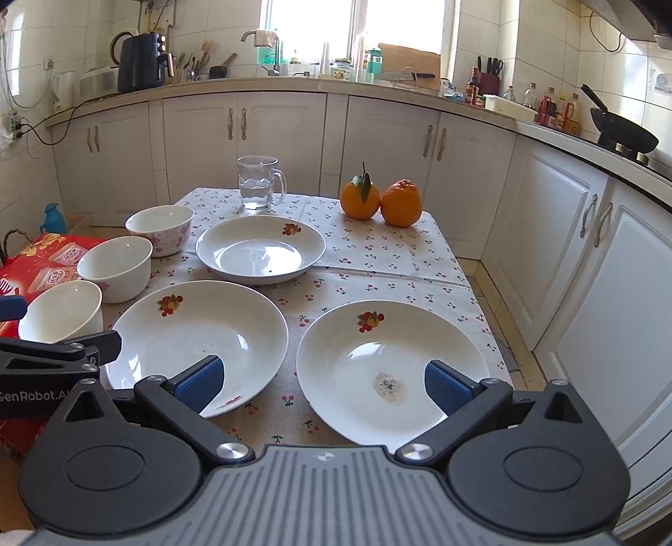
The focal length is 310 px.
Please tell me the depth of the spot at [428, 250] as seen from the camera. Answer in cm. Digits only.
53.5

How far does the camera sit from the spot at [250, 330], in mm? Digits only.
321

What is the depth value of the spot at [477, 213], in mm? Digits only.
1329

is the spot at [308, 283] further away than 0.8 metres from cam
No.

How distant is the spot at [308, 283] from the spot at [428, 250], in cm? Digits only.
24.7

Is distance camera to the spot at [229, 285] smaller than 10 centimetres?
No.

